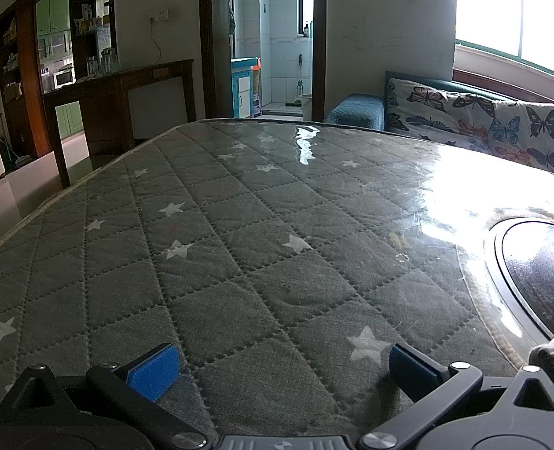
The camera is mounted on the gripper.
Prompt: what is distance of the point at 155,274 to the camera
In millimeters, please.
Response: The depth is 212 mm.

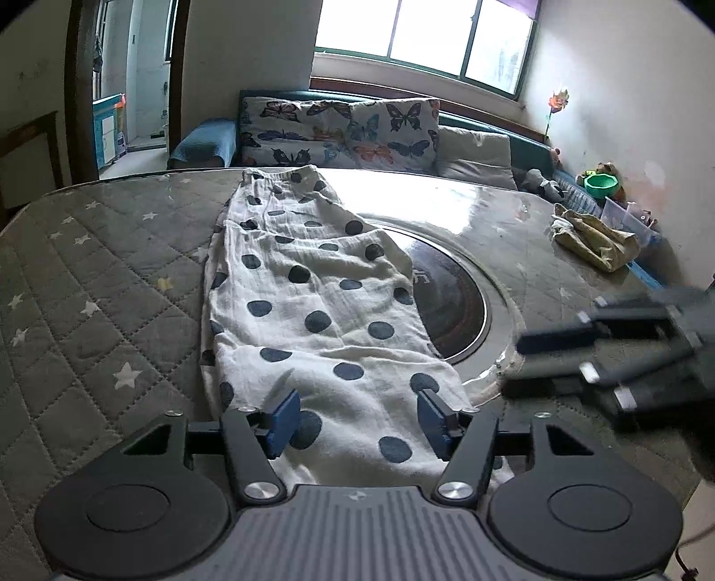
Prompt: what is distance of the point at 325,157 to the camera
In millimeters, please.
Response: The depth is 1571 mm.

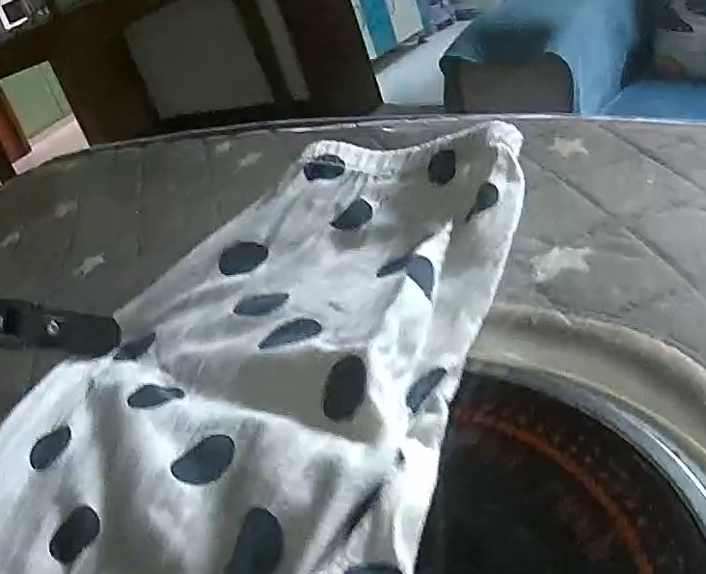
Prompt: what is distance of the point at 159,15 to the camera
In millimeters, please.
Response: The depth is 2530 mm.

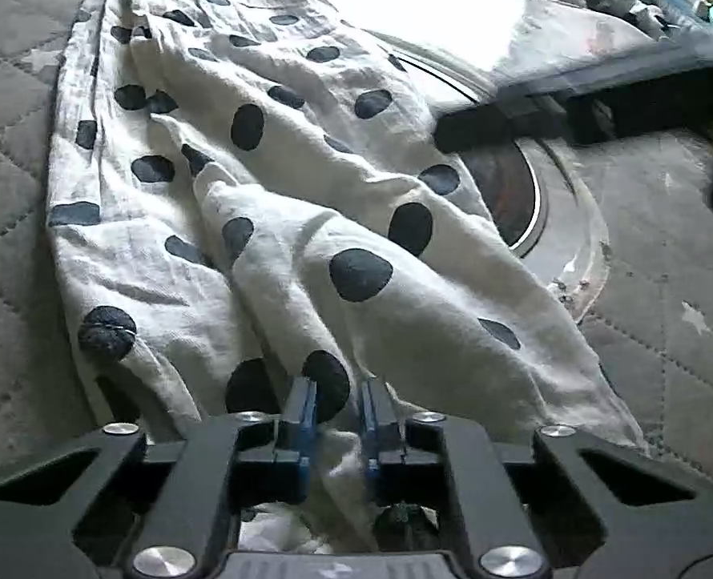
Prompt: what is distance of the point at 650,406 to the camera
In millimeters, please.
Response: The depth is 243 mm.

